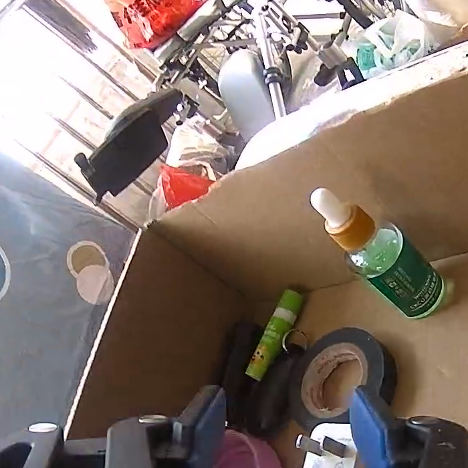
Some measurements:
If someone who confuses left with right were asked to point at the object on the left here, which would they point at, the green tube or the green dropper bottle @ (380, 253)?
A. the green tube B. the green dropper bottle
B

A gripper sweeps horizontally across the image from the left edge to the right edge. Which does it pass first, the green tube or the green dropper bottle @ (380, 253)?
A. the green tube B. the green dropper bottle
A

